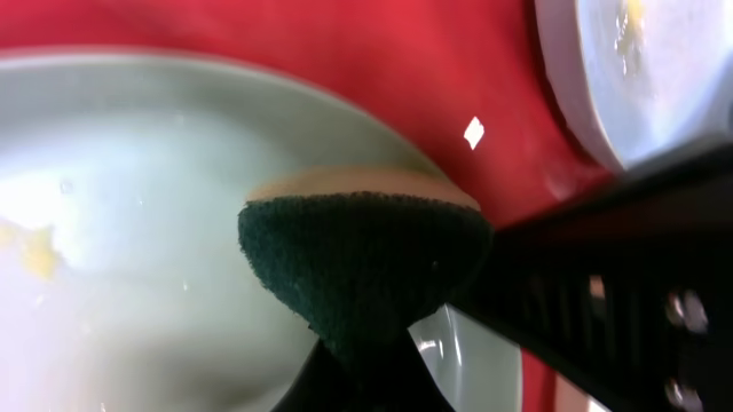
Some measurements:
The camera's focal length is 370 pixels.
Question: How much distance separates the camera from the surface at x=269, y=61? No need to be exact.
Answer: 0.10 m

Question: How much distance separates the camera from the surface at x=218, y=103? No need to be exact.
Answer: 0.09 m

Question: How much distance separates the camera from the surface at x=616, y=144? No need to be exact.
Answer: 0.16 m

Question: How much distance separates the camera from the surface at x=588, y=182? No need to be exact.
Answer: 0.16 m

